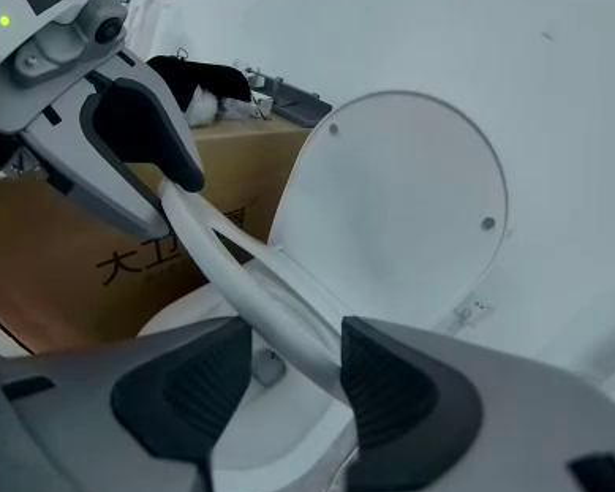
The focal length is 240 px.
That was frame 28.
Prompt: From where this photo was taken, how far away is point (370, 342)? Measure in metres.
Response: It's about 0.092 meters away.

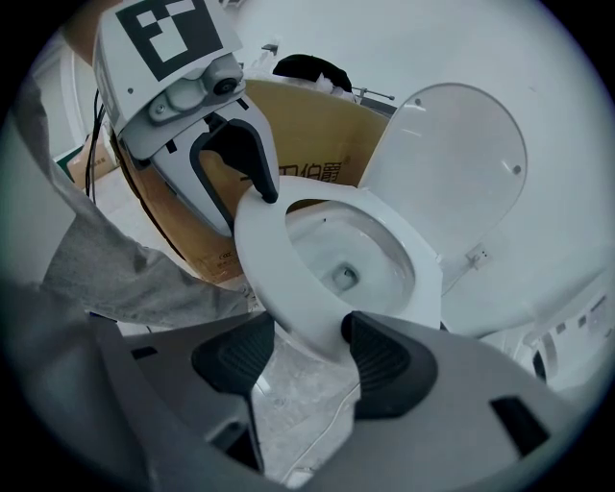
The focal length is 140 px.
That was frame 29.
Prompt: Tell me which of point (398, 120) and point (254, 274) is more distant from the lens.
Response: Point (398, 120), I'd say.

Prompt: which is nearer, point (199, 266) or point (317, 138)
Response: Point (317, 138) sits closer.

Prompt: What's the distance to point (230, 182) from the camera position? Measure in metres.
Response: It's roughly 0.308 meters from the lens.

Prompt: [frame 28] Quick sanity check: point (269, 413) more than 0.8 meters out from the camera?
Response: no

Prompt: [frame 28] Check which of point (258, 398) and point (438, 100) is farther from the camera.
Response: The farther one is point (258, 398).

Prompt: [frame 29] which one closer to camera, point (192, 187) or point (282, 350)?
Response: Point (192, 187).

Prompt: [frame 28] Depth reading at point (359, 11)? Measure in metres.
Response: About 0.417 meters from the camera.

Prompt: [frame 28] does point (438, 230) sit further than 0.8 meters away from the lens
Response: no

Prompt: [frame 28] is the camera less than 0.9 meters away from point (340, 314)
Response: yes

